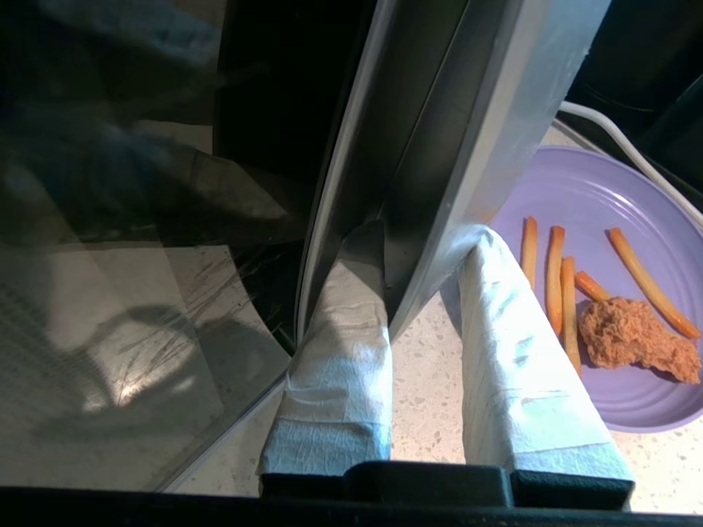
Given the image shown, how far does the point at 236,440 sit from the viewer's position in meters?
0.237

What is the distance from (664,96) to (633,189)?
8.6 cm

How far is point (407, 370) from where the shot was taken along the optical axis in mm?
271

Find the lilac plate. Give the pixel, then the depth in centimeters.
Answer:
(644, 197), 34.5 centimeters

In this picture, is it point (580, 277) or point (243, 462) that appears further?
point (580, 277)

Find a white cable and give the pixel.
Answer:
[681, 205]

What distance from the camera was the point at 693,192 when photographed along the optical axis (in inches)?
13.90

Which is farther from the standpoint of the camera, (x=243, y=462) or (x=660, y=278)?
(x=660, y=278)

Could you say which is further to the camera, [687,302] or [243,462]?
[687,302]

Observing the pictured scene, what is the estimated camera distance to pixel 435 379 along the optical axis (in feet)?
0.888

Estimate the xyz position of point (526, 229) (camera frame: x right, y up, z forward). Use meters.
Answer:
(0.122, 0.024, 0.323)

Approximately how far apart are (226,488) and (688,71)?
0.421 metres

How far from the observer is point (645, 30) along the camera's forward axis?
0.326 m

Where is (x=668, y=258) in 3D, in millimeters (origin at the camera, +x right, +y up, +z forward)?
(237, 4, 340)

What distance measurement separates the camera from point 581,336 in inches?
11.49

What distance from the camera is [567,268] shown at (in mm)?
310

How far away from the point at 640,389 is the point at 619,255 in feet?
0.330

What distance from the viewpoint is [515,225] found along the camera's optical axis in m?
0.329

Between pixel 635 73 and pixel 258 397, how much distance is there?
0.357m
